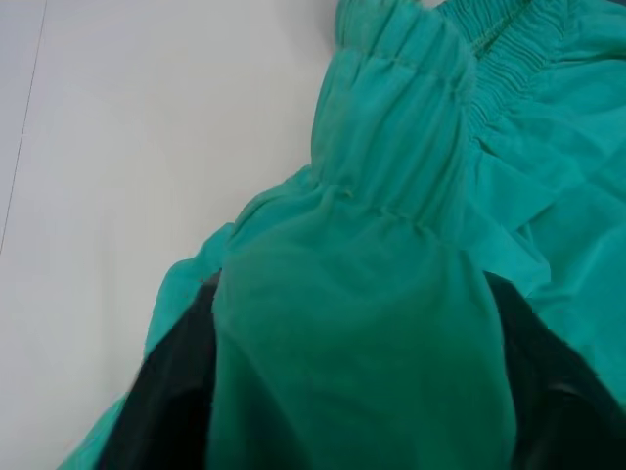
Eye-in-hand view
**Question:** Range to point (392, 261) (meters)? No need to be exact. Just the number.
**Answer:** 0.07

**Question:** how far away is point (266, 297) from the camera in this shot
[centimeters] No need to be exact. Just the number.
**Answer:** 6

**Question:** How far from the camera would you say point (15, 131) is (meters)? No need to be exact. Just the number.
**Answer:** 0.29

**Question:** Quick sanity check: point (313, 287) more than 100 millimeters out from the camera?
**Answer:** No

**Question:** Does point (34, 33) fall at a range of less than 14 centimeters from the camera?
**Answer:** No

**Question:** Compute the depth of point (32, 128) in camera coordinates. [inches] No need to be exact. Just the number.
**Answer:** 11

